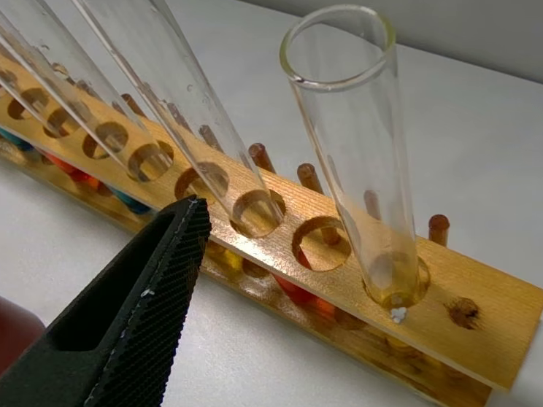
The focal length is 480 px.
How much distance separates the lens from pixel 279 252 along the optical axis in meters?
0.17

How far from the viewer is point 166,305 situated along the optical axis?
3.92 inches

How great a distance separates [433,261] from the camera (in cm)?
15.3

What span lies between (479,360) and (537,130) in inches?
7.80

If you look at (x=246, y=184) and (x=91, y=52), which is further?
(x=91, y=52)

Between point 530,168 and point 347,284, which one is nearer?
point 347,284

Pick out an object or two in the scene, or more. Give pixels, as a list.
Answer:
- yellow tube (352, 154)

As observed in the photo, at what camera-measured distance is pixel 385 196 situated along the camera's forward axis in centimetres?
10.5

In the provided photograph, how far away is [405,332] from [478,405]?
0.08 meters

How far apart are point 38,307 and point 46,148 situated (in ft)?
0.35

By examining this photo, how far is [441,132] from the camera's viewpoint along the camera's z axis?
0.29 meters

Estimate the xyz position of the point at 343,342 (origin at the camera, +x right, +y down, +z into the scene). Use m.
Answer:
(0.035, 0.066, 0.222)

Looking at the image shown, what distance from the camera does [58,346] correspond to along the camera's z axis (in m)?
0.09

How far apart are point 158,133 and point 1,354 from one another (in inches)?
4.52

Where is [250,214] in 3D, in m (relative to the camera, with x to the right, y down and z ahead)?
(-0.007, 0.004, 0.179)

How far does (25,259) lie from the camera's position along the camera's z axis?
0.32m

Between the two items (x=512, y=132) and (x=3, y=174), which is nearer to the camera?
(x=512, y=132)

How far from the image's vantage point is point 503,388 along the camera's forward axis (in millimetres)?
127
